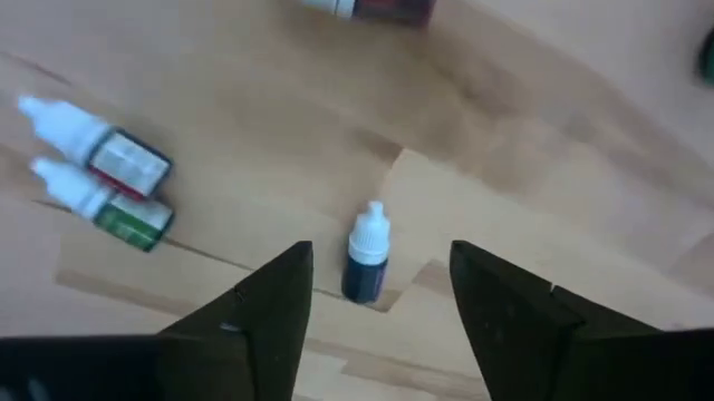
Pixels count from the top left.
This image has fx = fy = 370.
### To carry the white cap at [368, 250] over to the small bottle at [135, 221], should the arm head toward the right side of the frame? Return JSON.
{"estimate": "no"}

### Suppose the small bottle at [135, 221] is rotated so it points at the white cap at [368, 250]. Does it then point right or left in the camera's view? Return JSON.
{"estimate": "right"}

